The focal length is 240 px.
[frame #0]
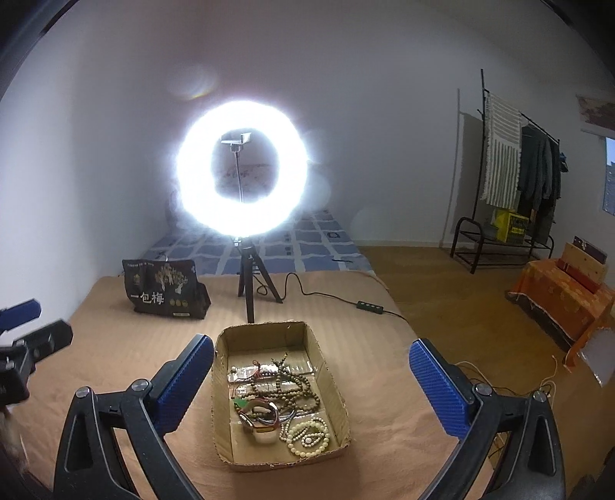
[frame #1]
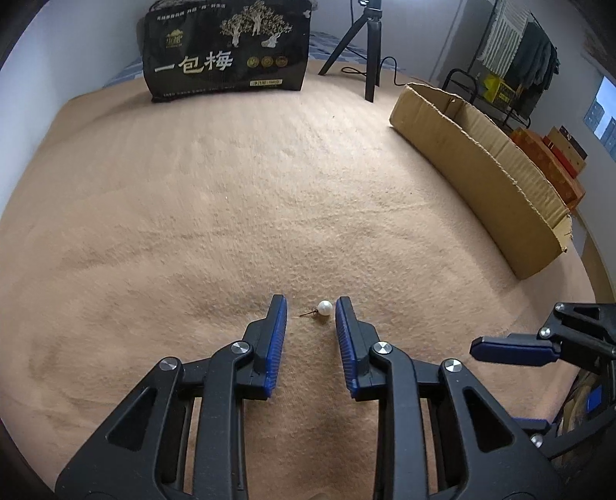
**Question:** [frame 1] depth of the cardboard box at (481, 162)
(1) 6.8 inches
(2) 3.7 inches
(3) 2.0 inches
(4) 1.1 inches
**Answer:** (1)

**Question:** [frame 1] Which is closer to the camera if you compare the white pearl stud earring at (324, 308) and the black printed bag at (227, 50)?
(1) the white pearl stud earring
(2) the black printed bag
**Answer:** (1)

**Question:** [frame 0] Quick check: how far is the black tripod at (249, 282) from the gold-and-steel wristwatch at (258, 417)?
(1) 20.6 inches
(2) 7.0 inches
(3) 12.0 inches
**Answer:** (3)

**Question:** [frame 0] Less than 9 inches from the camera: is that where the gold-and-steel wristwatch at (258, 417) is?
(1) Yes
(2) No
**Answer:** (2)

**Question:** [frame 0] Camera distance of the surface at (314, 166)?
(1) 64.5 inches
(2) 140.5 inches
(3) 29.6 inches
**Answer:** (1)

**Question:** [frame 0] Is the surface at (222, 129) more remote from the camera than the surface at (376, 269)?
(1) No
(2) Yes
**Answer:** (1)

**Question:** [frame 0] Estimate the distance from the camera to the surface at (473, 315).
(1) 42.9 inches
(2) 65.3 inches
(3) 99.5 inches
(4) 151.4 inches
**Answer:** (1)

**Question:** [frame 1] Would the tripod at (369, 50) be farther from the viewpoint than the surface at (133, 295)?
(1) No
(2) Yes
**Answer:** (2)

